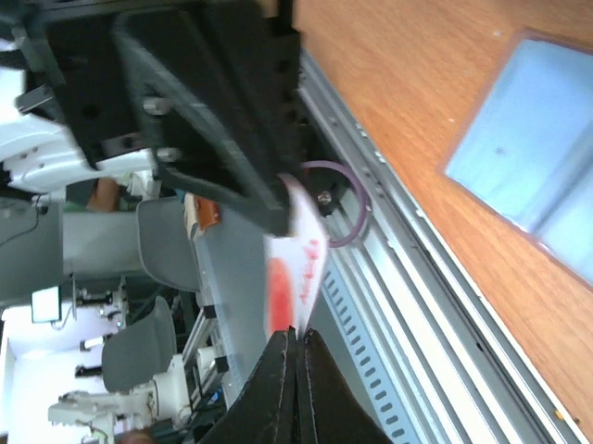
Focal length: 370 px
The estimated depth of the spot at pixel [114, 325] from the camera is 2976 millimeters.
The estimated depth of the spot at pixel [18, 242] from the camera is 773 millimeters.
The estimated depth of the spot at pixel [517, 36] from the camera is 228 millimeters.
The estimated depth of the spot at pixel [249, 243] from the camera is 605 millimeters.
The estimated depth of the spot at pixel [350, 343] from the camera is 377 millimeters.
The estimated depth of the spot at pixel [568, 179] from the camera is 197 millimeters.
